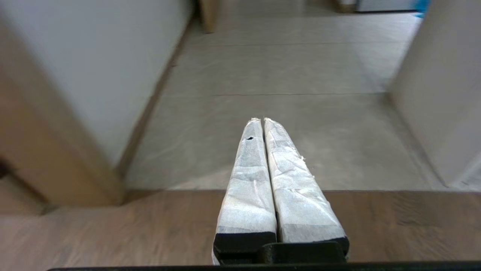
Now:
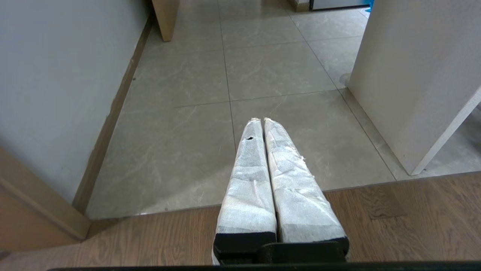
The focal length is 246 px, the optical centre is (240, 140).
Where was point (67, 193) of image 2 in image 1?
[111, 161]
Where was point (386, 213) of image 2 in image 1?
[416, 220]
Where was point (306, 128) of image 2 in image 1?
[339, 127]
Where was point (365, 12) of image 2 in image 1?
[413, 17]
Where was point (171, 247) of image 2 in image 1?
[198, 222]
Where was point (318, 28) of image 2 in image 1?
[361, 30]
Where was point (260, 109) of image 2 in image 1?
[294, 105]
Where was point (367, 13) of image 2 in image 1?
[416, 18]
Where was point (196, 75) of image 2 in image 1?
[234, 66]
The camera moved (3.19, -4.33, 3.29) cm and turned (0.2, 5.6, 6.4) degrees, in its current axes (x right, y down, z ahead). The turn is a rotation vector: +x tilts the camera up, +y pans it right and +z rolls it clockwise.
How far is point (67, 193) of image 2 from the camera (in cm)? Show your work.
In image 1: (111, 161)
Lens distortion: small
Corrected for the turn = (111, 161) rotated by (-0.2, -5.6, -6.4) degrees = (82, 180)
Shift in x = 82 - 67 = 15 px
Pixels from centre = 82 - 240 = -158 px
Depth = (focal length * move right - pixels from centre * move ahead) / shift = (246 * 3.19 - (-158) * 3.29) / 15 = (784.74 - (-519.82)) / 15 = 1304.56 / 15 = 87.0 cm
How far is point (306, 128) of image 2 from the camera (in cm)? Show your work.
In image 1: (339, 127)
Lens distortion: small
Corrected for the turn = (339, 127) rotated by (-0.2, -5.6, -6.4) degrees = (310, 119)
Shift in y = 119 - 128 = -9 px, too small to triangulate
Estimated depth ~ 117.0 cm
